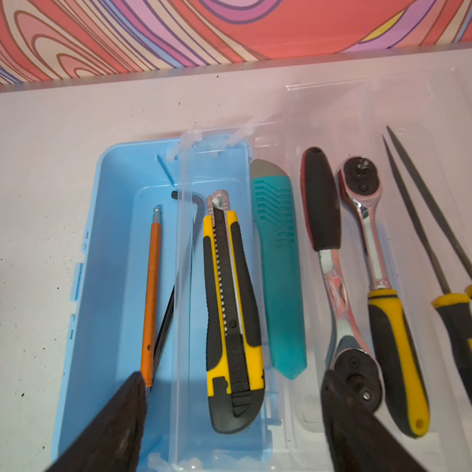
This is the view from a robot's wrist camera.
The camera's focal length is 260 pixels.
If a depth map placed the black hex key at pixel x=166, y=326 at the distance where the yellow utility knife at pixel x=232, y=311 really is, would the mapped distance for the black hex key at pixel x=166, y=326 be too low or too high?
Answer:
Too low
When the gripper slides sideways to push the black hex key at pixel x=166, y=326, which side of the gripper leads, right or left, from the camera's view?
Answer:
Left
When the orange hex key at pixel x=152, y=286 is dragged toward the photo's centre, which side of it trails, right or left?
Answer:
Left
To separate the orange hex key at pixel x=152, y=286 from the yellow utility knife at pixel x=232, y=311 by inserting the gripper between them, on which side of the yellow utility knife at pixel x=232, y=311 does it enter in the image, left or right?
Answer:
Left
